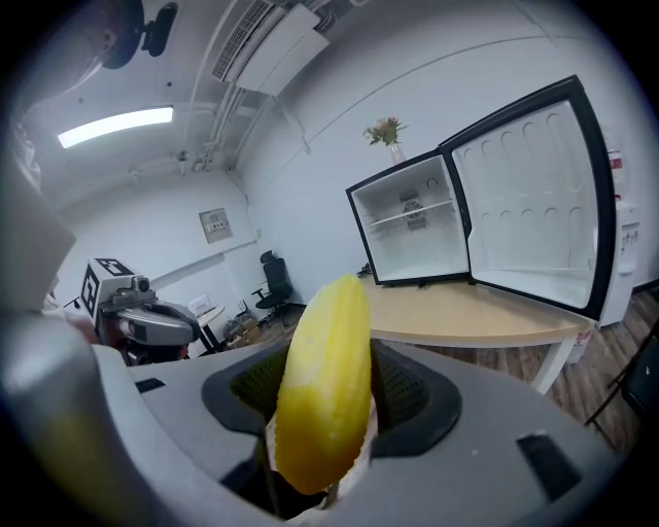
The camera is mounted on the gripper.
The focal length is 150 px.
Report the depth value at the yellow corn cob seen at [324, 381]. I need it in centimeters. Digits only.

7.8

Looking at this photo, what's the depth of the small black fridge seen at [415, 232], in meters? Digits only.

0.716

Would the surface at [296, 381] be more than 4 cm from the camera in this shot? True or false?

true

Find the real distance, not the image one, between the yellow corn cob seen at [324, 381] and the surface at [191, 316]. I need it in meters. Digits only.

0.186

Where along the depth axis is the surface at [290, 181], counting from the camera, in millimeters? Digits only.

1794

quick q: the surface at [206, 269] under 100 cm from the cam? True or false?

false

